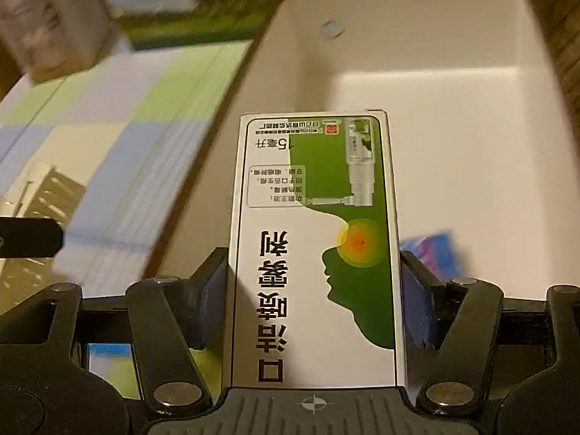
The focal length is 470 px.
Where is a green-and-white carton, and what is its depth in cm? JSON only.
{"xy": [312, 309], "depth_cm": 12.1}
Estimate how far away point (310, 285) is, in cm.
12.5
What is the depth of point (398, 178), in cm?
40.7
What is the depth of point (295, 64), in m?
0.504
